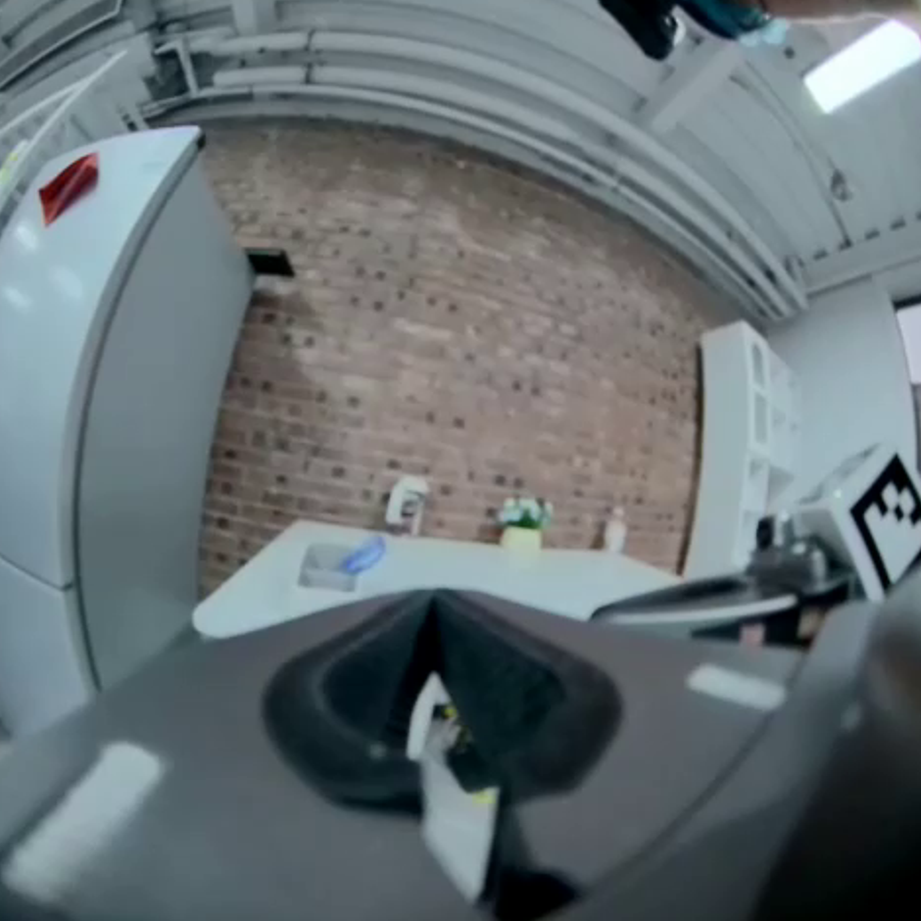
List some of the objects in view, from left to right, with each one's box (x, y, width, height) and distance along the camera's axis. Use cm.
1. potted plant: [498, 498, 55, 53], 91.4 cm
2. white bottle: [604, 508, 23, 45], 101.6 cm

